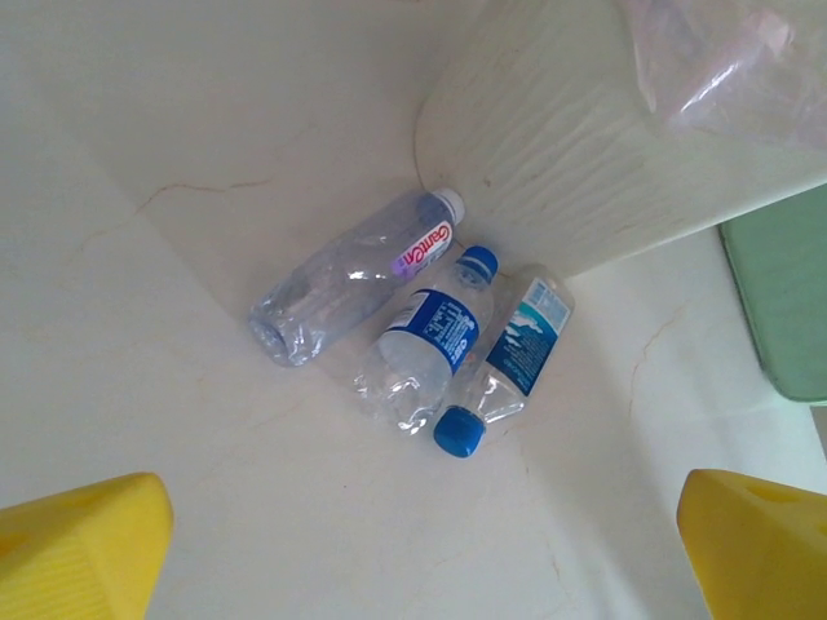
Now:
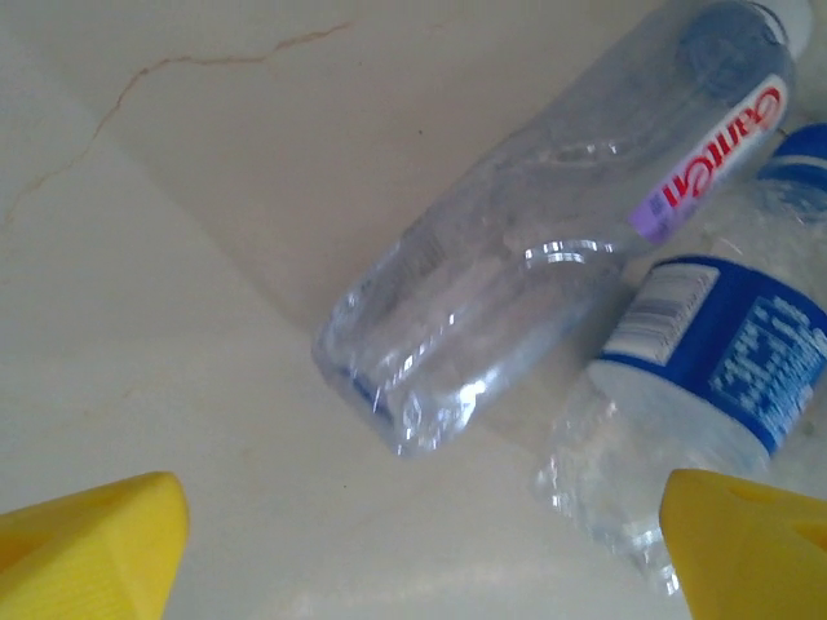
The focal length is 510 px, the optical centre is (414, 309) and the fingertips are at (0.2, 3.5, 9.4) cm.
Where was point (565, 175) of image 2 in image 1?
[364, 247]
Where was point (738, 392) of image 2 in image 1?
[434, 334]
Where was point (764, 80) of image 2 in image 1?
[441, 222]
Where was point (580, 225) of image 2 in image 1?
[369, 266]
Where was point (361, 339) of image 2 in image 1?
[273, 308]
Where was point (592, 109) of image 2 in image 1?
[376, 225]
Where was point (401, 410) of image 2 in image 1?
[291, 333]
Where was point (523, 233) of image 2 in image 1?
[347, 267]
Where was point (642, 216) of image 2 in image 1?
[395, 266]
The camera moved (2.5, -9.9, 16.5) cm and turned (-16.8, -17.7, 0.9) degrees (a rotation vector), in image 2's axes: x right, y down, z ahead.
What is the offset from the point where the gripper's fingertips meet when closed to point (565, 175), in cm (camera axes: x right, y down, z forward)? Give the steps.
Same point in image 1: (364, 247)
Lens distortion: small
Corrected for the turn = (364, 247) rotated by (16.8, 17.7, -0.9) degrees = (525, 80)
Parallax in y = 80 - 175 = -95 px
Pixels from centre = 80 - 309 = -229 px
Depth = (focal length · move down - pixels from centre · move ahead) / parallax = (510 · (-9.9) - (-229) · 16.5) / (-95) = (-5049 - (-3778.5)) / (-95) = -1270.5 / (-95) = 13.4 cm
Right of the camera = (x - centre x) · depth / focal length = (565 - 414) · 13.4 / 510 = 4.0 cm
Down from the camera = (y - centre y) · depth / focal length = (175 - 309) · 13.4 / 510 = -3.5 cm
Offset = (right, down, depth) - fingertips = (4.0, -3.5, 13.4) - (0.2, 3.5, 9.4) = (3.8, -7.0, 4.0) cm
Between the fingers? no
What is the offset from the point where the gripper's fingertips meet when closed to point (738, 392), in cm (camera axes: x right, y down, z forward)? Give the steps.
Same point in image 1: (434, 334)
Lens distortion: small
Corrected for the turn = (434, 334) rotated by (16.8, 17.7, -0.9) degrees = (603, 176)
Parallax in y = 176 - 392 = -216 px
Pixels from centre = 176 - 309 = -133 px
Depth = (focal length · move down - pixels from centre · move ahead) / parallax = (510 · (-9.9) - (-133) · 16.5) / (-216) = (-5049 - (-2194.5)) / (-216) = -2854.5 / (-216) = 13.2 cm
Right of the camera = (x - centre x) · depth / focal length = (738 - 414) · 13.2 / 510 = 8.4 cm
Down from the camera = (y - centre y) · depth / focal length = (392 - 309) · 13.2 / 510 = 2.1 cm
Offset = (right, down, depth) - fingertips = (8.4, 2.1, 13.2) - (0.2, 3.5, 9.4) = (8.2, -1.4, 3.8) cm
Between the fingers? no
